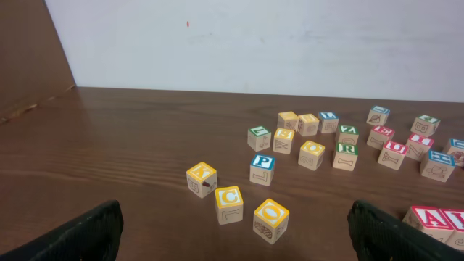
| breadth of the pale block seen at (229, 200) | 3.2 cm. |
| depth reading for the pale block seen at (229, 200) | 27.4 cm. |
